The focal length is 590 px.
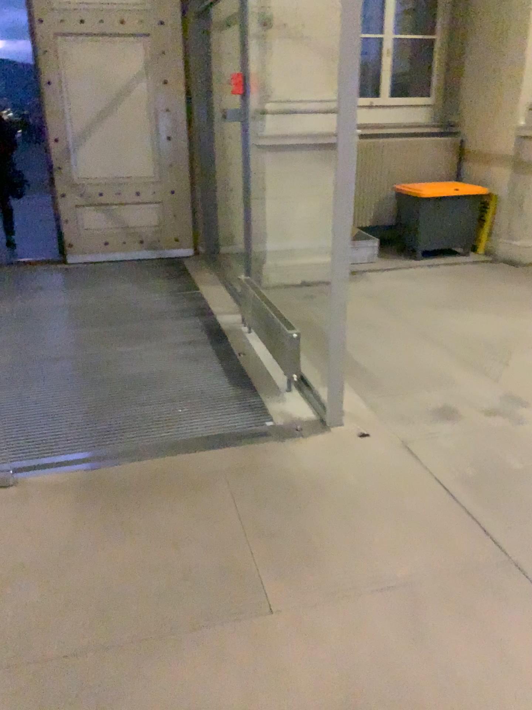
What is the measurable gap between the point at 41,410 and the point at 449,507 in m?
2.15

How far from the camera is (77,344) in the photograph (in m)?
4.10

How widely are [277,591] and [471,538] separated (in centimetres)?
78

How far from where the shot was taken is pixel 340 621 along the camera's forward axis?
1876 mm

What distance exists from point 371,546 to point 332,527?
17 centimetres

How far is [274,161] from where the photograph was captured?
4977 mm

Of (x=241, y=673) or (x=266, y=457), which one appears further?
(x=266, y=457)

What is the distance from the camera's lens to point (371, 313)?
465cm

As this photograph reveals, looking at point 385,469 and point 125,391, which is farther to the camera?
point 125,391

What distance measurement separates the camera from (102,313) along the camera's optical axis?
15.3 feet

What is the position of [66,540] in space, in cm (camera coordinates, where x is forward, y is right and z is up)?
(223, -75, -73)

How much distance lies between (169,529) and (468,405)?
1.80 metres

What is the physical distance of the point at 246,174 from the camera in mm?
4316

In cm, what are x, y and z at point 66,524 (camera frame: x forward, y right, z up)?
(232, -78, -69)

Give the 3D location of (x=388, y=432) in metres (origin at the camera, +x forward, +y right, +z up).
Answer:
(2.97, 0.62, -0.43)

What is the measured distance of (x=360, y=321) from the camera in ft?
14.7

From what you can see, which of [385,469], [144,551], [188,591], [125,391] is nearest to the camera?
[188,591]

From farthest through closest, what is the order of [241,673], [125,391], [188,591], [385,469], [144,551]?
[125,391] → [385,469] → [144,551] → [188,591] → [241,673]

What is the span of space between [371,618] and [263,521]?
0.59 metres

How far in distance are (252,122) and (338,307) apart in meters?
1.72

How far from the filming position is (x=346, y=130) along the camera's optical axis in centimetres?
477

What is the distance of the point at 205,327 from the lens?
14.4ft
